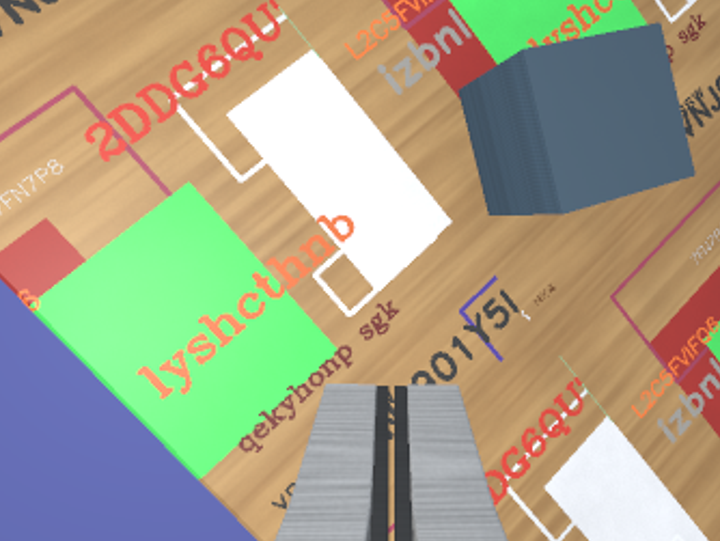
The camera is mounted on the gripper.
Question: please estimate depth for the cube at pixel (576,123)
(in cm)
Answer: 15.4 centimetres

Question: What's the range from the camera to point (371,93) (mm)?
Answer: 194 millimetres

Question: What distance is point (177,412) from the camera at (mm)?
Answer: 193 millimetres

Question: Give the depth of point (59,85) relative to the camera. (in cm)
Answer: 17.4 centimetres

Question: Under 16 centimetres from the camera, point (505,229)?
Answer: nope

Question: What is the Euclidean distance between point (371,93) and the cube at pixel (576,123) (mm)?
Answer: 78 millimetres

